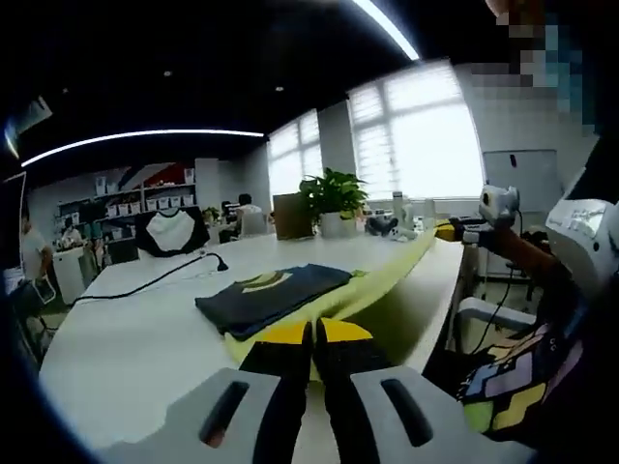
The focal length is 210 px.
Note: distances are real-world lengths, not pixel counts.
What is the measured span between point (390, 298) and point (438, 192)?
7.274ft

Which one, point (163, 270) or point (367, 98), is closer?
point (163, 270)

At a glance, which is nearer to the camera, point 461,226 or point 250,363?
point 250,363

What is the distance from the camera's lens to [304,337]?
3.56 inches

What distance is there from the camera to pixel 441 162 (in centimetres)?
195.0

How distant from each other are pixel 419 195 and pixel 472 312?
7.217 ft

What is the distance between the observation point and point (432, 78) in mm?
1696

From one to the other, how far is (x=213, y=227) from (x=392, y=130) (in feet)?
9.58

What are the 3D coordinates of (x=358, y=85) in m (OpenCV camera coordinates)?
(0.628, -2.161, 2.448)

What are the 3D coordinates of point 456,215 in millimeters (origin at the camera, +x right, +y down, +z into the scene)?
(1560, -162, 1883)

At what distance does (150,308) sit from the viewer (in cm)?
29.8

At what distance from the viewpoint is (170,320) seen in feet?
0.89

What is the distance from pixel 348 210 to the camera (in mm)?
1085

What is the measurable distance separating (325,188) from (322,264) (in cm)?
56.1

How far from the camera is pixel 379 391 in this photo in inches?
1.80

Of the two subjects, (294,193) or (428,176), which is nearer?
(294,193)

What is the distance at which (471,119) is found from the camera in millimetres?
1530
